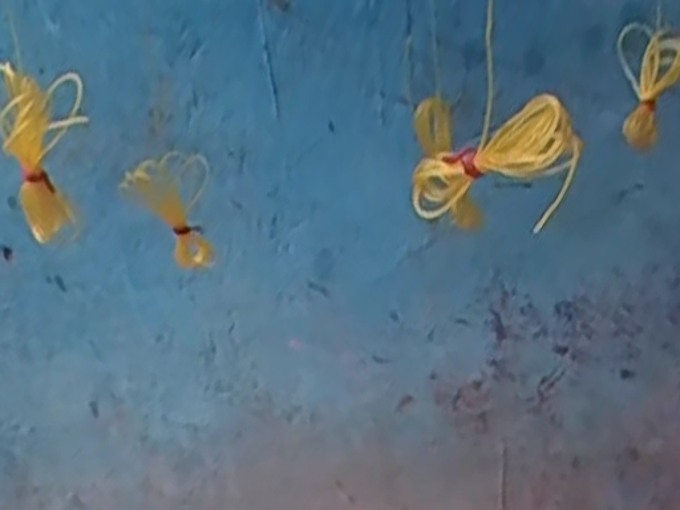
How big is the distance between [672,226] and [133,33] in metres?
0.468

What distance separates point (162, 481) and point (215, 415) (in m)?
0.098

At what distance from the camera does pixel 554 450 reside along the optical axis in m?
0.922

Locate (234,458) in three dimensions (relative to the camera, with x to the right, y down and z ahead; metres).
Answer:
(-0.103, 0.198, 0.966)

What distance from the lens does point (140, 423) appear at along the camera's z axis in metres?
0.968

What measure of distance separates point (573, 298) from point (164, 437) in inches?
16.20

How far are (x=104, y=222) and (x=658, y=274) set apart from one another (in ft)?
1.584

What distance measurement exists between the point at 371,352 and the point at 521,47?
0.976 feet

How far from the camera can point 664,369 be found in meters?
0.880

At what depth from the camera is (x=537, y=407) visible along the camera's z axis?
907 mm

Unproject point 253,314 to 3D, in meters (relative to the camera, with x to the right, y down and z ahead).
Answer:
(-0.079, 0.054, 0.907)

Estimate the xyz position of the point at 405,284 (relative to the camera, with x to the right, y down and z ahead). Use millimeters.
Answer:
(57, 26, 871)

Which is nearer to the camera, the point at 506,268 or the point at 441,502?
the point at 506,268

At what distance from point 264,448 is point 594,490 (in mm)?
308

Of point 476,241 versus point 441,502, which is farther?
point 441,502

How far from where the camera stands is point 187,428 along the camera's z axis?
963 mm

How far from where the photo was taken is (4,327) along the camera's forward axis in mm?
942

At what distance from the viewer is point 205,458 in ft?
3.183

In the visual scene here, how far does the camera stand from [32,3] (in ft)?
2.705

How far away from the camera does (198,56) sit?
0.823 meters

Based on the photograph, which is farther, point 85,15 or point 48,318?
point 48,318
